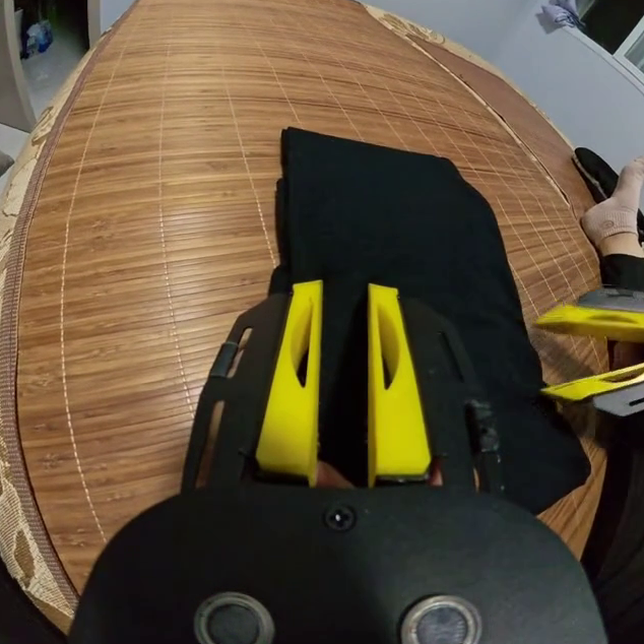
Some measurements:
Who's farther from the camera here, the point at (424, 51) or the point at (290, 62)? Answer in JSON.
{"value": "point at (424, 51)"}
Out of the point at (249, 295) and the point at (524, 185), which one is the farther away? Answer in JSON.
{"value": "point at (524, 185)"}
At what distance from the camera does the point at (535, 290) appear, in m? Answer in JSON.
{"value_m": 0.295}
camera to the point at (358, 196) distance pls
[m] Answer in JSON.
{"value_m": 0.235}
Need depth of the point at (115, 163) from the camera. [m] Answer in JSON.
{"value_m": 0.188}
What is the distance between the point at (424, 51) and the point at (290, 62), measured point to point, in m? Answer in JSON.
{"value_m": 0.671}
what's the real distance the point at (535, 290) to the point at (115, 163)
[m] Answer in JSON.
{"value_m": 0.473}
